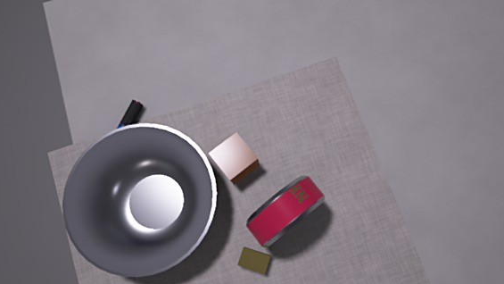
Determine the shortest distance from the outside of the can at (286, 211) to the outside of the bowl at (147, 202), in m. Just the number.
0.03
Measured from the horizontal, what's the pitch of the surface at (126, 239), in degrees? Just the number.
40
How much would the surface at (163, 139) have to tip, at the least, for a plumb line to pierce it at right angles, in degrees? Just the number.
62
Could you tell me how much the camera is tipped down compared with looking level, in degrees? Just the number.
75
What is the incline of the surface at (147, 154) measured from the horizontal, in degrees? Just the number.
44
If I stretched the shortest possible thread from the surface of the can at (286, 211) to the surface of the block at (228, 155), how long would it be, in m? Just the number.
0.05
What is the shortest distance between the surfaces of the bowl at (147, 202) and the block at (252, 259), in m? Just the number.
0.05
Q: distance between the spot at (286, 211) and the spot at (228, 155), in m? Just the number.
0.10
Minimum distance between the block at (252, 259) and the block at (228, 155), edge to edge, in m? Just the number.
0.07
